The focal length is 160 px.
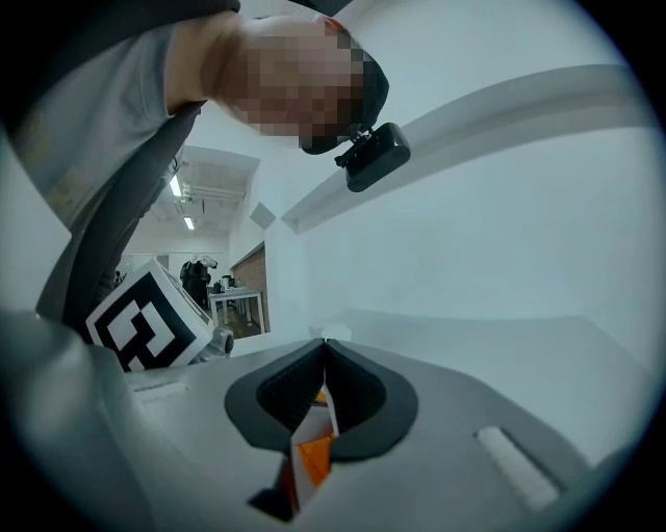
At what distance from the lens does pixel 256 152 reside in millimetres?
1287

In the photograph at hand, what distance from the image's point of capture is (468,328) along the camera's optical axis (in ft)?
1.272

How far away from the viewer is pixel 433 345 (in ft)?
1.224

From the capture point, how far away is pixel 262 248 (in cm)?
229.2

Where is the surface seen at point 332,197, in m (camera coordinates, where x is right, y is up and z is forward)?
(0.013, 0.426, 0.998)

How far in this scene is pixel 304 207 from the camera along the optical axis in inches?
44.84

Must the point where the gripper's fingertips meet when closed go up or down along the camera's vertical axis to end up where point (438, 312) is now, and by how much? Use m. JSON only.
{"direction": "down", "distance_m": 0.147}

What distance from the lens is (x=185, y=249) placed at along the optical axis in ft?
15.090

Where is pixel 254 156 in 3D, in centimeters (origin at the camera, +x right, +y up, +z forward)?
(-74.4, 103.5, 127.4)

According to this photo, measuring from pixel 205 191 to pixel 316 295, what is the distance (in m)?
3.350

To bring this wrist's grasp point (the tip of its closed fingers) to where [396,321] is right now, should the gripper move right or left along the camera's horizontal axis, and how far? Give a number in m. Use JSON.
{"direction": "right", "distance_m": 0.278}

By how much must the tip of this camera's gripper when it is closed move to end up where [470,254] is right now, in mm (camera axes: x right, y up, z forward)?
(497, 80, 332)

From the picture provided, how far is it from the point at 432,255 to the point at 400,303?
0.857 ft

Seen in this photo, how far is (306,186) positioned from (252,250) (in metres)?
1.873

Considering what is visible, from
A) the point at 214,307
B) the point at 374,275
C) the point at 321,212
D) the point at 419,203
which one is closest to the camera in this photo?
the point at 419,203

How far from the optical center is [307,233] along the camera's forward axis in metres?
1.264

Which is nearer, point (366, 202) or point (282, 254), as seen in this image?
point (366, 202)

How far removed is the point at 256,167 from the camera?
1.431 meters

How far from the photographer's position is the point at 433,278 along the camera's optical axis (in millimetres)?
549

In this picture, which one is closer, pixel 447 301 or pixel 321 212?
pixel 447 301

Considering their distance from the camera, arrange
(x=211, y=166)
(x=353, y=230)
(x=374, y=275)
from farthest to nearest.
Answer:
(x=211, y=166) > (x=353, y=230) > (x=374, y=275)

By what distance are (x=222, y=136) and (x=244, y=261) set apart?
2.979 meters

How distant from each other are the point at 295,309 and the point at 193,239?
6188mm

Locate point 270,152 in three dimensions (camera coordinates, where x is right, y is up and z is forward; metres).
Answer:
(-0.625, 1.136, 1.367)

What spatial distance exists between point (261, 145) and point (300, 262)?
4.203 ft

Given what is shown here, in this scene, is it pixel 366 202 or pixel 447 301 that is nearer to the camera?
pixel 447 301

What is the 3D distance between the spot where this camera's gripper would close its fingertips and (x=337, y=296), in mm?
913
